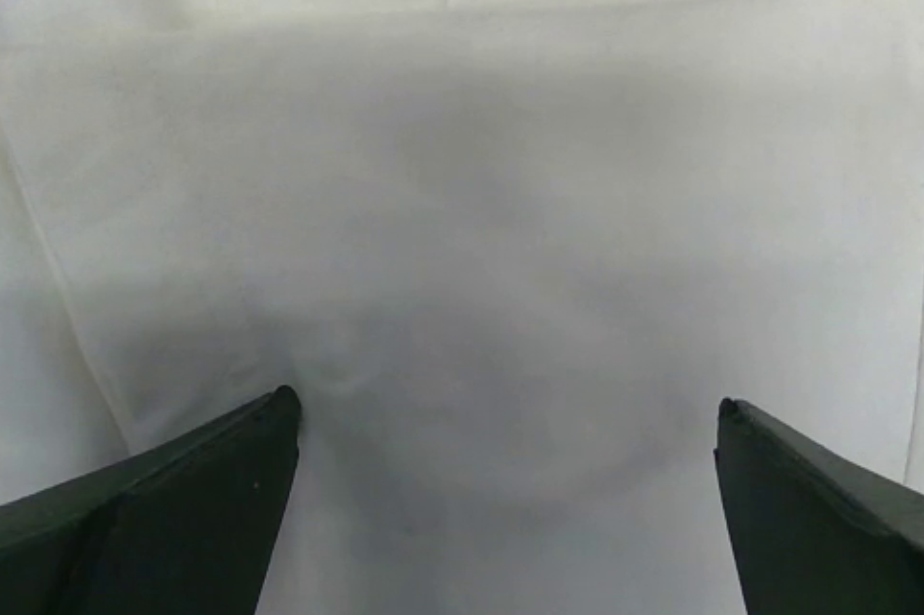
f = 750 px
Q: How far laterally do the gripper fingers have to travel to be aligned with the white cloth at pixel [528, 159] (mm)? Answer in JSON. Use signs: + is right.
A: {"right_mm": 4}
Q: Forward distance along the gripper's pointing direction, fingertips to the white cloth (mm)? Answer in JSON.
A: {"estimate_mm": 53}
